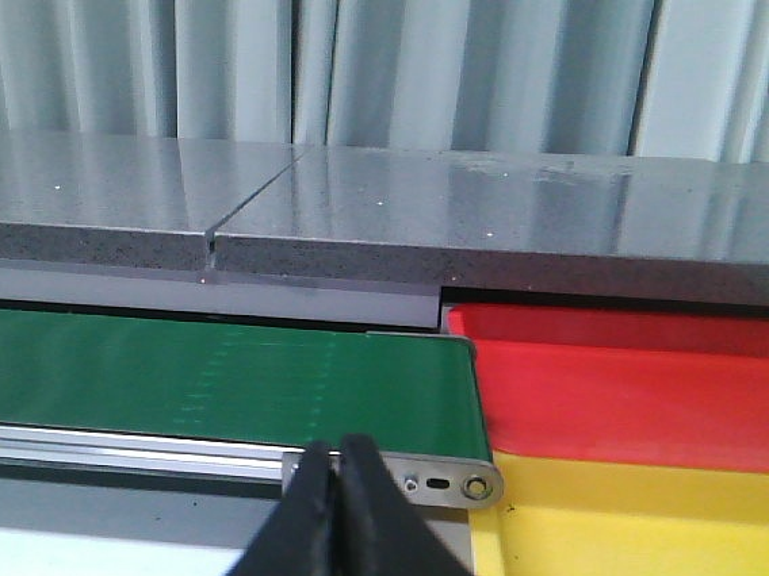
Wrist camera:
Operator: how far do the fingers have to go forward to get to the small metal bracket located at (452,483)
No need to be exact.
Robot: Looking down the gripper's axis, the fingertips are behind the small metal bracket located at (452,483) by 19cm.
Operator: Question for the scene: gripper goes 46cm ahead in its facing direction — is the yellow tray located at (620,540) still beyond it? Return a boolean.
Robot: False
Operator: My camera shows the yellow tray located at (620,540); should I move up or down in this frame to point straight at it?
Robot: Aiming the end effector at the yellow tray located at (620,540) requires, in the camera image, a move down.
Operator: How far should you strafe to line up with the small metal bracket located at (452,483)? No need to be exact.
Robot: Taken left-right from the claw, the small metal bracket located at (452,483) is located 6cm right.
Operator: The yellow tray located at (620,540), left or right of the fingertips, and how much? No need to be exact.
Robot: For the fingers to line up with the yellow tray located at (620,540), the hand should shift 16cm right.
